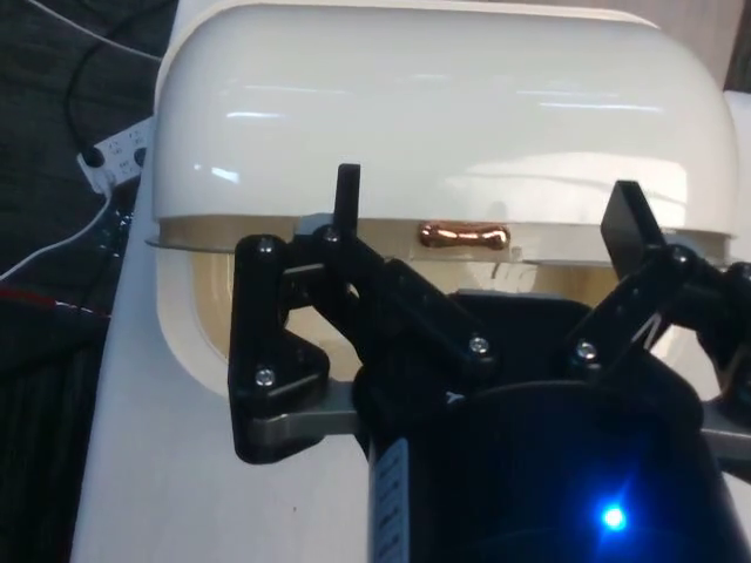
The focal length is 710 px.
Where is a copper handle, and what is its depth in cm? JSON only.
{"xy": [465, 235], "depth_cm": 33.6}
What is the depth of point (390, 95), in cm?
34.9
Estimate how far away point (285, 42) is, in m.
0.354
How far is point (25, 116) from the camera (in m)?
1.385
